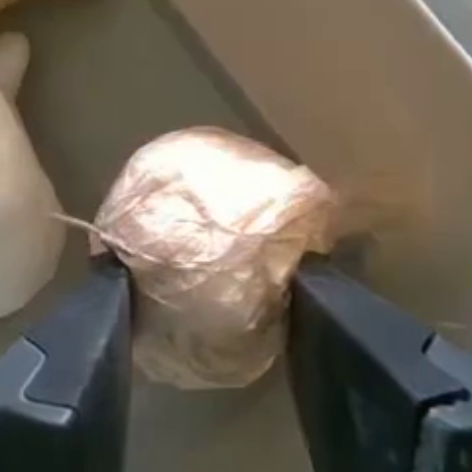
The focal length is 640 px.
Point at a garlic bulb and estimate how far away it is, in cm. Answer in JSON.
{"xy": [209, 248], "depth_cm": 10.0}
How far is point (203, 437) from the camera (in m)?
0.148
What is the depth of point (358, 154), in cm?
14.2
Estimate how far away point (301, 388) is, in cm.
9.2
